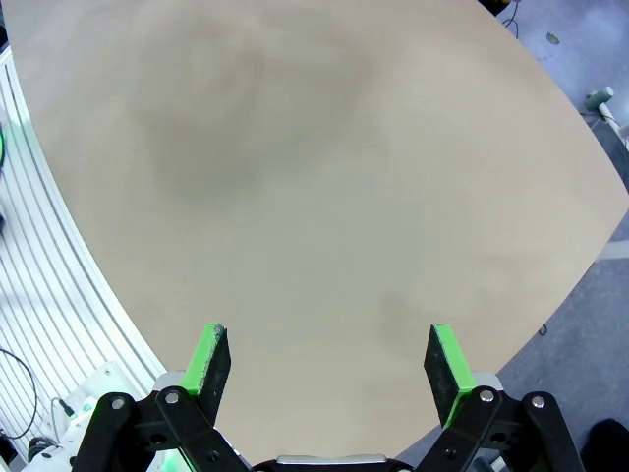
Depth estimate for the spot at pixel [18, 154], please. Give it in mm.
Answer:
518
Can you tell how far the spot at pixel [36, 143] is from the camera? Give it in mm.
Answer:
519
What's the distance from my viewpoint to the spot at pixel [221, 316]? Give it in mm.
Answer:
347
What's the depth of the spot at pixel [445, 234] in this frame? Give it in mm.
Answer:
355
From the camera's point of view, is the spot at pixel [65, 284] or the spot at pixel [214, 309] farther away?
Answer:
spot at pixel [65, 284]
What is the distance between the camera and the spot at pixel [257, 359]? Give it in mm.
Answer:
344
